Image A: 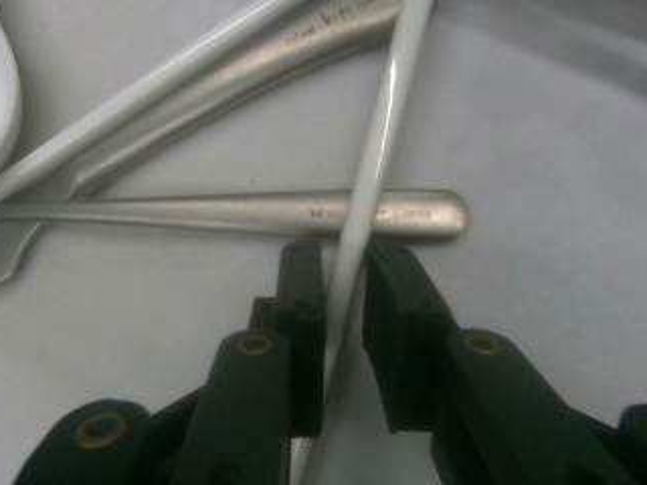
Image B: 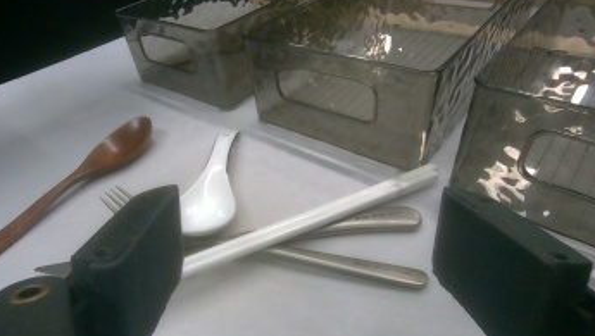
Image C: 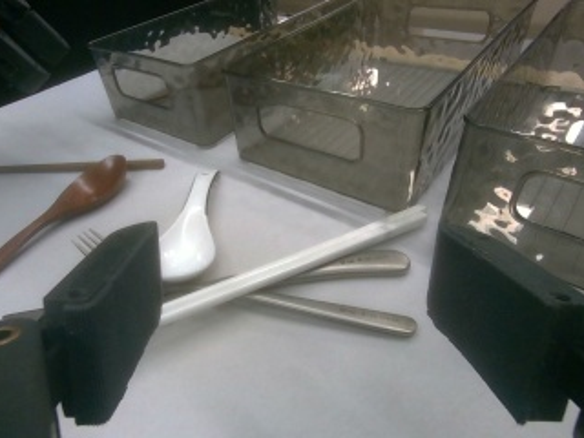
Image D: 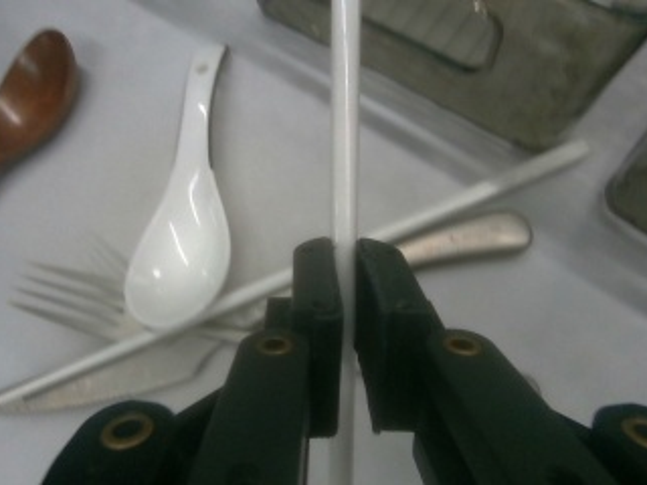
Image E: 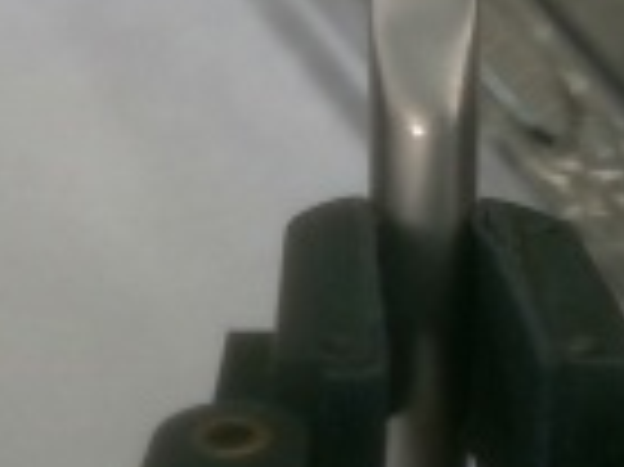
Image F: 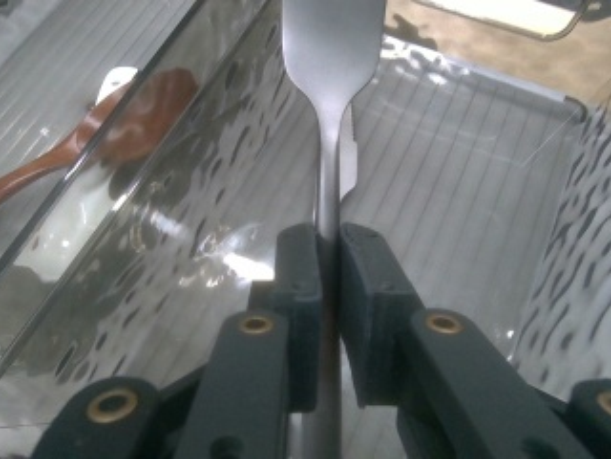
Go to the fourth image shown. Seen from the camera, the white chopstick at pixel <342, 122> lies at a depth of 9.0 cm.
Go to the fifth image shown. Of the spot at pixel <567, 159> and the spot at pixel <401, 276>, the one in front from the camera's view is the spot at pixel <401, 276>.
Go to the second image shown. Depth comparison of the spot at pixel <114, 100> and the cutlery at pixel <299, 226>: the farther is the spot at pixel <114, 100>.
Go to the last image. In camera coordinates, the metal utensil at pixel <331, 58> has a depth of 11.6 cm.
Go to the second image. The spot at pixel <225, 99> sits 34.9 cm from the camera.
